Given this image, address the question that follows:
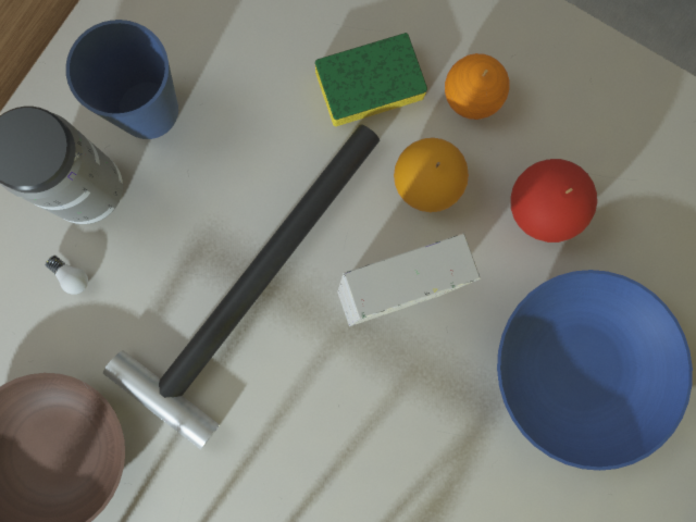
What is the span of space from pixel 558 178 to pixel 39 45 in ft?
2.424

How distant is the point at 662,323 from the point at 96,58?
0.555 metres

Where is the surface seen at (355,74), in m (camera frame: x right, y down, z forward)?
(0.007, -0.175, 0.644)

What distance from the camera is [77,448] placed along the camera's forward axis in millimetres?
614

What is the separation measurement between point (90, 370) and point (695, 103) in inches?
25.09

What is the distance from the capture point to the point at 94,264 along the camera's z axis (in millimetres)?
638

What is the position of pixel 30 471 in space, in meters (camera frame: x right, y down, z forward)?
(-0.282, 0.187, 0.610)

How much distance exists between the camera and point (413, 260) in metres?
0.477

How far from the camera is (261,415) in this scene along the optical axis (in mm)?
627

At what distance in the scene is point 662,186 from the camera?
26.36 inches

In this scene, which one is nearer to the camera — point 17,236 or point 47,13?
point 17,236

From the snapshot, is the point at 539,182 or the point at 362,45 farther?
the point at 362,45

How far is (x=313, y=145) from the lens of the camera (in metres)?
0.661

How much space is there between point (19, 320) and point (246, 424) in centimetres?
23.0

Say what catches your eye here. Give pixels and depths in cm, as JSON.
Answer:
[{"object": "box", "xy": [407, 278], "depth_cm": 47.5}, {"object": "jar", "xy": [57, 166], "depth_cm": 51.1}, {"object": "bowl", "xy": [57, 450], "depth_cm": 61.3}, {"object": "cup", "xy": [124, 77], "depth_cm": 63.8}]

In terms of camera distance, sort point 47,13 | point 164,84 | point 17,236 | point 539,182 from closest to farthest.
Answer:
1. point 164,84
2. point 539,182
3. point 17,236
4. point 47,13

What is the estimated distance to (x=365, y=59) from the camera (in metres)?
0.646

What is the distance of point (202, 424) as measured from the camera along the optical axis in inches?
23.65
